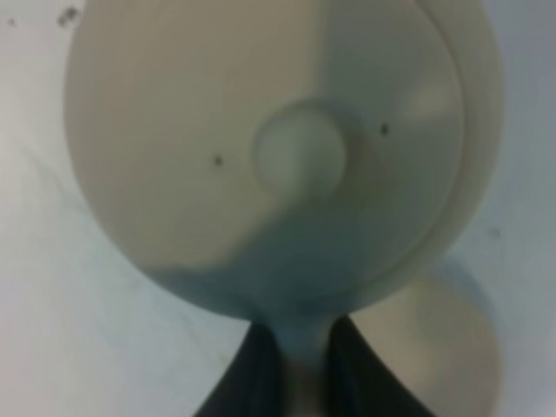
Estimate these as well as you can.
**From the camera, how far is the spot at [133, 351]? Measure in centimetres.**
20.6

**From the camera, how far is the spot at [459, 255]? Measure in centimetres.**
21.6

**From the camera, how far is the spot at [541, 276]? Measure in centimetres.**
23.0

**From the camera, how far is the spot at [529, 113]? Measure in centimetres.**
20.7

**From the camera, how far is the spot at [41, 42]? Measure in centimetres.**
17.1

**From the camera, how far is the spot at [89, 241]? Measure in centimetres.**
19.2

